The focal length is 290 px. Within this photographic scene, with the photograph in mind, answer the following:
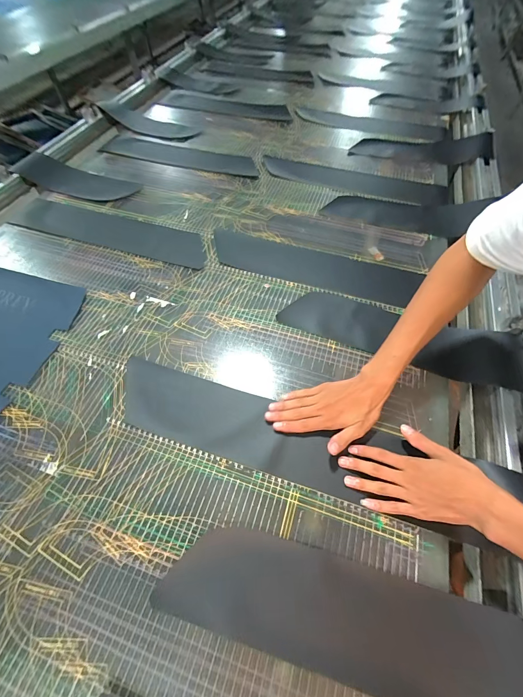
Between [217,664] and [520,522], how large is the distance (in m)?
0.371

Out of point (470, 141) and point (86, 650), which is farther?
point (470, 141)

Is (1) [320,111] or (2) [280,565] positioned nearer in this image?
(2) [280,565]

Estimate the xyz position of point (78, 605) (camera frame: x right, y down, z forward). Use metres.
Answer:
(-0.228, 0.321, 0.362)

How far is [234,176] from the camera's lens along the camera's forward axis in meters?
0.859

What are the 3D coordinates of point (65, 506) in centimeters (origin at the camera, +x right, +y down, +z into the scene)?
(-28.1, 22.7, 41.7)

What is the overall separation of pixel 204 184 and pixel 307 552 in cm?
89.3

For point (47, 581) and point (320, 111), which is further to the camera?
point (320, 111)

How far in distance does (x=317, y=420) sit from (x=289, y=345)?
0.516ft

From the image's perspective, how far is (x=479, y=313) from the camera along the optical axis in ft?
1.937

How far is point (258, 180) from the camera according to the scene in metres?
0.851

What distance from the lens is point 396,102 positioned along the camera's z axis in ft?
4.167

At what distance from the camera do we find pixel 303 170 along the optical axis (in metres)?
0.904

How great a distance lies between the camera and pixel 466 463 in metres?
0.380

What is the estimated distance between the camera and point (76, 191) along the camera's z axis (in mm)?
824

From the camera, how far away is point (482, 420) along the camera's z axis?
1.580 feet

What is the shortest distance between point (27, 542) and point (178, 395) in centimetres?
27.4

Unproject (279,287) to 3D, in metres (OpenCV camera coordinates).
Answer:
(0.039, -0.132, 0.634)

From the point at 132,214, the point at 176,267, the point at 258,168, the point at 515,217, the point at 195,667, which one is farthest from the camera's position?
the point at 258,168

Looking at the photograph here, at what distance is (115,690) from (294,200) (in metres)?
0.971

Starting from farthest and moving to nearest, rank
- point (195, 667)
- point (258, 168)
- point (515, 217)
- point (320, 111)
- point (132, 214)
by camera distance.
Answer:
1. point (320, 111)
2. point (258, 168)
3. point (132, 214)
4. point (195, 667)
5. point (515, 217)

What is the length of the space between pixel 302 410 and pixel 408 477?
172 millimetres

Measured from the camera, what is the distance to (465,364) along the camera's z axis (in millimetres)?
564
